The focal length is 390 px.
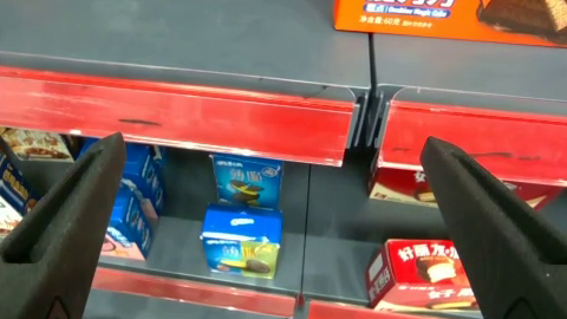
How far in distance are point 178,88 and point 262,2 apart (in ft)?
0.30

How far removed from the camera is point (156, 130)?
0.765 ft

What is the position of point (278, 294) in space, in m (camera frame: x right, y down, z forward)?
(-0.009, 0.190, 0.549)

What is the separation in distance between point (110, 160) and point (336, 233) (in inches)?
20.47

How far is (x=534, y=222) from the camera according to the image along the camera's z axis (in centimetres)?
9.0

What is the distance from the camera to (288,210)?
0.61 metres

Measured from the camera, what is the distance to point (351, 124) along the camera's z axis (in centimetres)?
22.5

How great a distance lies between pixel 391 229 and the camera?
60.6 cm

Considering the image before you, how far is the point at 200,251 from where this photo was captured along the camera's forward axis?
22.07 inches

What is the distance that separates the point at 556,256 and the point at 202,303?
0.54 m

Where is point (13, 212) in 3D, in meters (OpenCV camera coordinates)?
(-0.356, 0.069, 0.482)

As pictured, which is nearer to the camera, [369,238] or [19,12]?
[19,12]

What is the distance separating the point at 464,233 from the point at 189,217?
52.4 cm

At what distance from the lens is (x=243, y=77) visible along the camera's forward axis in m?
0.22

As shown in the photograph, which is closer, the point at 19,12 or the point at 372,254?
the point at 19,12

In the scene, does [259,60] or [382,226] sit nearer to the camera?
[259,60]

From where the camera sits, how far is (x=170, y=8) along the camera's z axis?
255 millimetres

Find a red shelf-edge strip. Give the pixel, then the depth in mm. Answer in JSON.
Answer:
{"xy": [168, 106], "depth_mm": 224}
